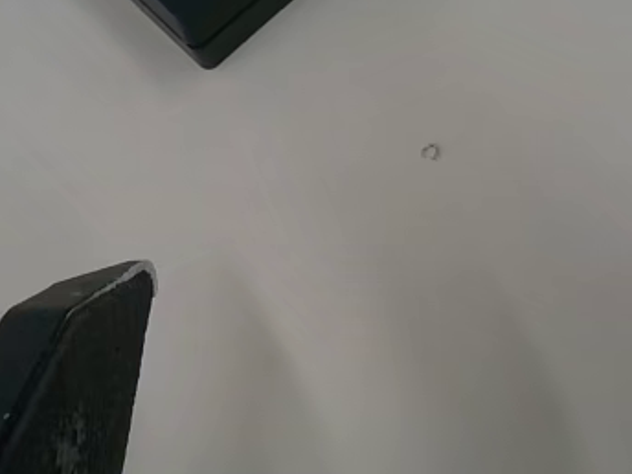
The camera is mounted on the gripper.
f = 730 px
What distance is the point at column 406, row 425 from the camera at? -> 12.7 centimetres
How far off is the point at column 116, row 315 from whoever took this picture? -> 8.8 centimetres
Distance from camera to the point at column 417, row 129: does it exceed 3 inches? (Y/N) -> Y
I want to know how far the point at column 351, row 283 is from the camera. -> 13.6 centimetres
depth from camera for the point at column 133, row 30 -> 16.1 centimetres
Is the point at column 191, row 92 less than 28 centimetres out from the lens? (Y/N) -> Y
